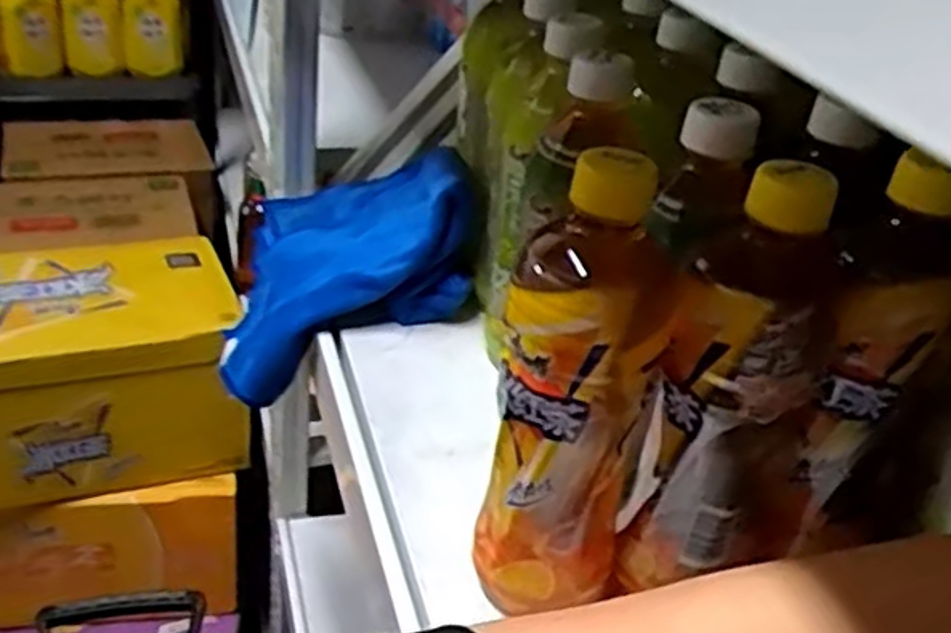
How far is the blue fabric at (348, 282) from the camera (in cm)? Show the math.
Edge pixels: (225, 337), (481, 217)
Actual size ≈ 20.8 cm
Apparent size = √((481 - 225)² + (337 - 217)²) = 283 px
Focal length ≈ 960 px
Depth = focal length · actual size / apparent size = 960 · 20.8 / 283 = 70.6 cm
